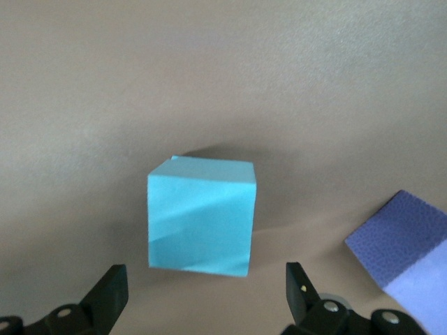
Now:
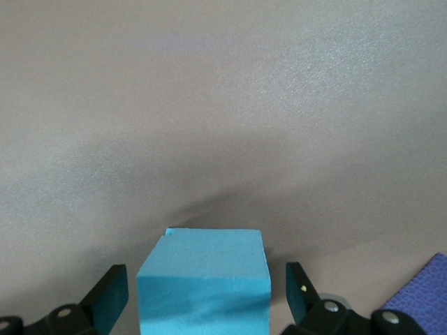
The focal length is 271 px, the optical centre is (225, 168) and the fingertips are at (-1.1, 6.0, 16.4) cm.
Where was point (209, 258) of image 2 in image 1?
[208, 173]
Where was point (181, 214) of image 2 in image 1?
[185, 146]
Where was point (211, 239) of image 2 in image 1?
[210, 163]
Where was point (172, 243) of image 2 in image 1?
[177, 163]
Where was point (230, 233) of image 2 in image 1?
[226, 162]
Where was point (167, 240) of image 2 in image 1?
[173, 162]
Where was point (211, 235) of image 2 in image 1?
[211, 162]
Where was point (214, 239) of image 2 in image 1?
[213, 164]
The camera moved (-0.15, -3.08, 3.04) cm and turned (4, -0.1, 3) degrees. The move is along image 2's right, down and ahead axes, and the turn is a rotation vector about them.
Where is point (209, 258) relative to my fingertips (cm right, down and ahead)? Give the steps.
In image 1: (208, 173)
Lens distortion: small
With the camera's turn undone = (208, 173) rotated by (-4, 0.1, -3) degrees = (209, 193)
Shift in y = 193 − 258 = -65 px
Pixels from centre = 193 − 168 = 25 px
Depth = (focal length × move down − pixels from centre × move ahead) ÷ shift = (271 × (-3.08) − 25 × 3.04) ÷ (-65) = (-834.68 − 76) ÷ (-65) = -910.68 ÷ (-65) = 14.0 cm
Right of the camera = (x − centre x) × depth ÷ focal length = (209 − 225) × 14.0 ÷ 271 = -0.8 cm
Down from the camera = (y − centre y) × depth ÷ focal length = (258 − 168) × 14.0 ÷ 271 = 4.6 cm
From the fingertips = (right, down, depth) − fingertips = (-0.8, 4.6, 14.0) − (-1.1, 6.0, 16.4) = (0.3, -1.4, -2.4) cm
If I closed now, would that point be between the fingertips? maybe
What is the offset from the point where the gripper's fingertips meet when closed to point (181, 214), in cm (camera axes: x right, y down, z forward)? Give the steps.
In image 1: (185, 146)
Lens distortion: small
With the camera's turn undone = (185, 146) rotated by (-4, 0.1, -3) degrees = (185, 167)
Shift in y = 167 − 214 = -47 px
Pixels from centre = 167 − 168 = -1 px
Depth = (focal length × move down − pixels from centre × move ahead) ÷ shift = (271 × (-3.08) − (-1) × 3.04) ÷ (-47) = (-834.68 − (-3.04)) ÷ (-47) = -831.64 ÷ (-47) = 17.7 cm
Right of the camera = (x − centre x) × depth ÷ focal length = (181 − 225) × 17.7 ÷ 271 = -2.9 cm
Down from the camera = (y − centre y) × depth ÷ focal length = (214 − 168) × 17.7 ÷ 271 = 3.0 cm
From the fingertips = (right, down, depth) − fingertips = (-2.9, 3.0, 17.7) − (-1.1, 6.0, 16.4) = (-1.8, -3.0, 1.3) cm
If I closed now, would that point be between the fingertips? no
